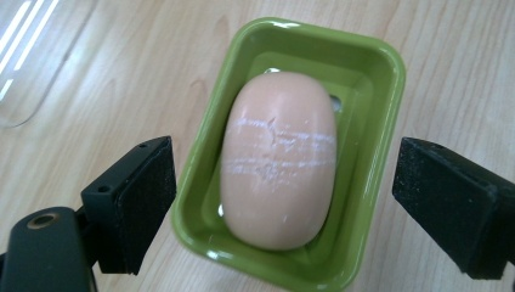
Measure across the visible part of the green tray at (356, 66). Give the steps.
Real size ≈ 13.0 cm
Edge pixels: (256, 277), (317, 26)
Size in the image = √((317 - 256)² + (277 - 26)²) = 258 px
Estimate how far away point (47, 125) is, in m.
0.193
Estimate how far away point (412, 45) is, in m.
0.169
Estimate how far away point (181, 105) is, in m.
0.182
